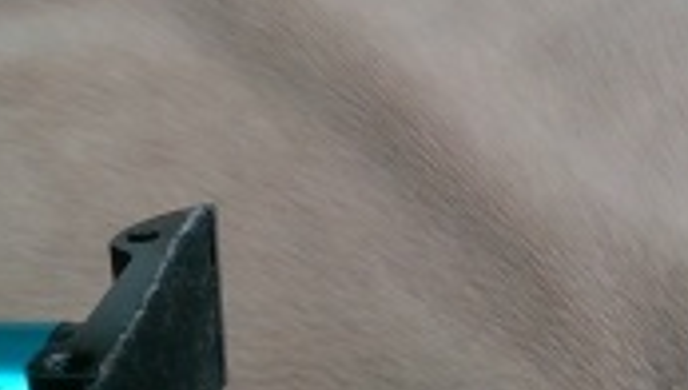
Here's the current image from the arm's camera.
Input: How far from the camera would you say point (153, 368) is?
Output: 8.2 centimeters
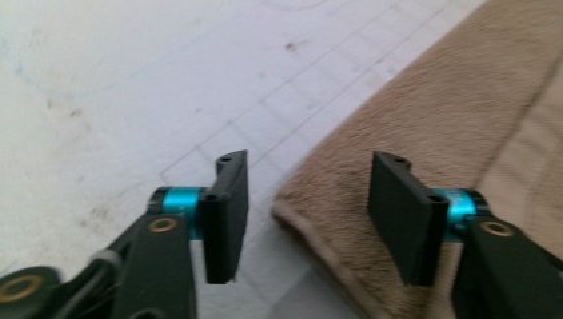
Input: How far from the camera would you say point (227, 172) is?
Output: 8.4 centimeters
